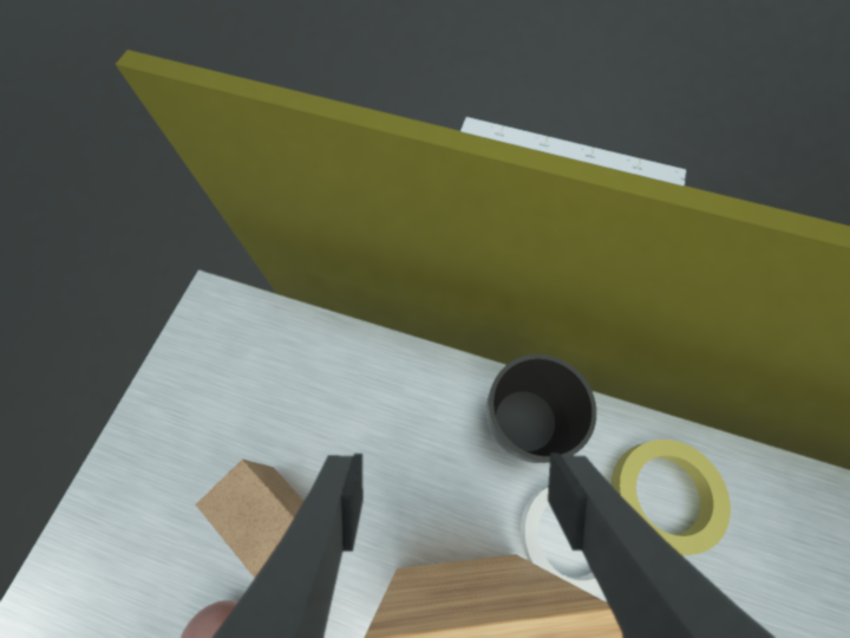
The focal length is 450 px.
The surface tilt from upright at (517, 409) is 90°.
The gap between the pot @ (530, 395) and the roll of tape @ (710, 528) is 5.9 cm.
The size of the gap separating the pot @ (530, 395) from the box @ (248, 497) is 18.6 cm.
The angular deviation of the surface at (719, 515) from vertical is 89°.
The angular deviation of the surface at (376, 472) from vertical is 90°.
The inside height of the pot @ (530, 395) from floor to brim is 8.1 cm.
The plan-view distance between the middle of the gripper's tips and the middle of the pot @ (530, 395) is 13.2 cm.
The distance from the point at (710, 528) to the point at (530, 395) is 21.1 cm.
